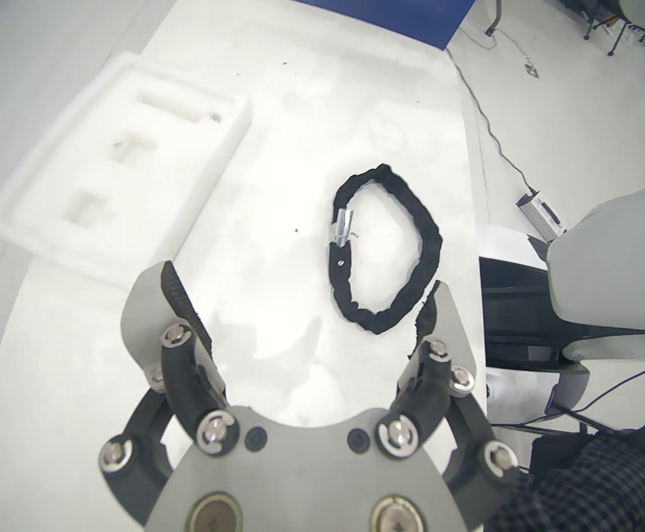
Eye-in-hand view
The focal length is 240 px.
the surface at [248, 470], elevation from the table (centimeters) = 23.6
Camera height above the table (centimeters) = 30.0
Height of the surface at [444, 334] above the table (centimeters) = 21.4
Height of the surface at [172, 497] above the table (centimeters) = 23.6
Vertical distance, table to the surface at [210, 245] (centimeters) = 0.0
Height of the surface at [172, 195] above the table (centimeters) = 3.3
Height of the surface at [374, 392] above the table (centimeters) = 0.0
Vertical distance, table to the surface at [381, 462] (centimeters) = 24.1
